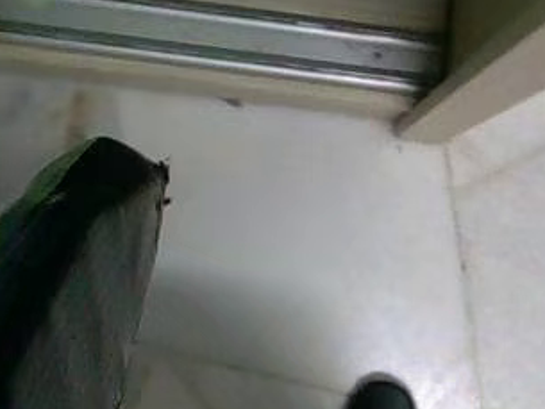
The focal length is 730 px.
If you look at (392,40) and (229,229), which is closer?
(392,40)

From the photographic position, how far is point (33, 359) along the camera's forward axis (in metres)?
0.066

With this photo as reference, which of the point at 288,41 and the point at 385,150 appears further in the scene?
the point at 385,150

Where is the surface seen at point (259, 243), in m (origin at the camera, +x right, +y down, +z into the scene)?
(-0.010, 0.035, 0.668)

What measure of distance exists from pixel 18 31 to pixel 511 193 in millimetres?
458

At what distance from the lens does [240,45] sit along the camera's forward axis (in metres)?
0.595

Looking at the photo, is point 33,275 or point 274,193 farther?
point 274,193

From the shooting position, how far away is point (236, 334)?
666 mm

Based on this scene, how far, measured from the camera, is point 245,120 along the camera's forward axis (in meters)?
0.669

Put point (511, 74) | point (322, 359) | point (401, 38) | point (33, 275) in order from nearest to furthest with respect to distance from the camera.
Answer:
point (33, 275) < point (511, 74) < point (401, 38) < point (322, 359)

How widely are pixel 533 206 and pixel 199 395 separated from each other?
354 millimetres

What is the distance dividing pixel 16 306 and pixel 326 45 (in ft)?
1.802

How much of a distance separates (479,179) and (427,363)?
6.98 inches

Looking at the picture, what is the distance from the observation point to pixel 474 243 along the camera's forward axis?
2.184 ft

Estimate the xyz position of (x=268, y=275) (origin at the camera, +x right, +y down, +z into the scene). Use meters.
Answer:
(-0.001, 0.064, 0.667)

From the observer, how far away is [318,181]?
2.192ft

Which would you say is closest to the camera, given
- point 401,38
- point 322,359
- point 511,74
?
point 511,74

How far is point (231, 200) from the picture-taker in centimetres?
67.0

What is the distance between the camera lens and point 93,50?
1.960 ft

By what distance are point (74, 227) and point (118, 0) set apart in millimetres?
553

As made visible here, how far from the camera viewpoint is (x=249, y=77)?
0.601m

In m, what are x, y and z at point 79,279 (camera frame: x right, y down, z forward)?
(-0.019, 0.007, 0.074)

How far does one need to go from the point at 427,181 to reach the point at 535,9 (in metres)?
0.360
